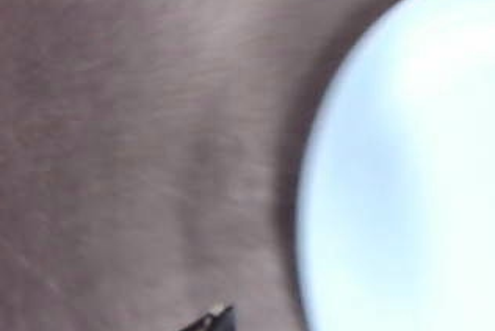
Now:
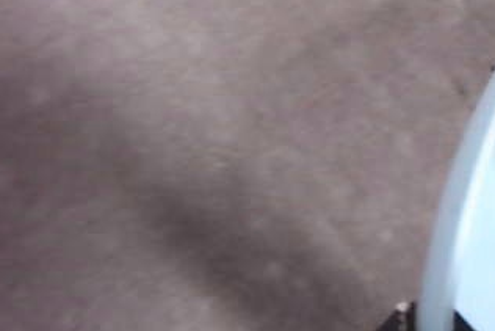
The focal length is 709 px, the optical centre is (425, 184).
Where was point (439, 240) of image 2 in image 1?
moved
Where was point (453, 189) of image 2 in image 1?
moved
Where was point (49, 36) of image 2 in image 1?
out of view
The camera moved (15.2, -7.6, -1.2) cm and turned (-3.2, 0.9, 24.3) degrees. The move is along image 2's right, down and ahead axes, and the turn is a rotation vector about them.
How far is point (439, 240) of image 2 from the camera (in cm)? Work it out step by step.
Match in image 1: it moved, so can't triangulate
Depth by eye ≈ 12.4 cm
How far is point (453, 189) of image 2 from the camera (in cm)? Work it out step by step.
Match in image 1: it moved, so can't triangulate
Depth by eye ≈ 12.7 cm
